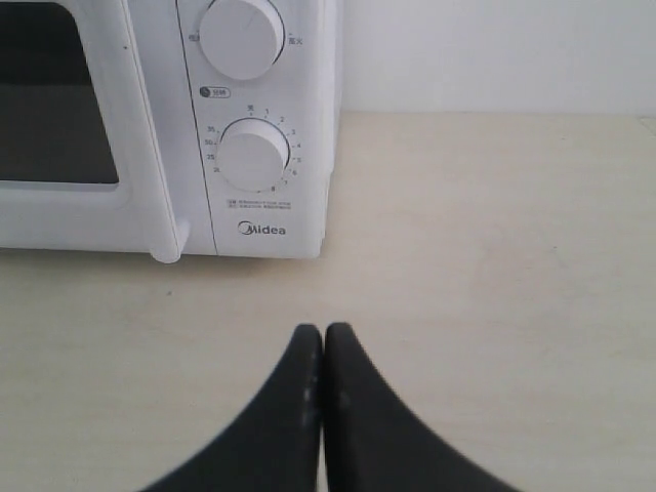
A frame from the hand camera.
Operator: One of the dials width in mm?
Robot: Edge to edge, the dials span 45 millimeters.
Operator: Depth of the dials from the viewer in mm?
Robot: In this image, the depth of the dials is roughly 324 millimeters.
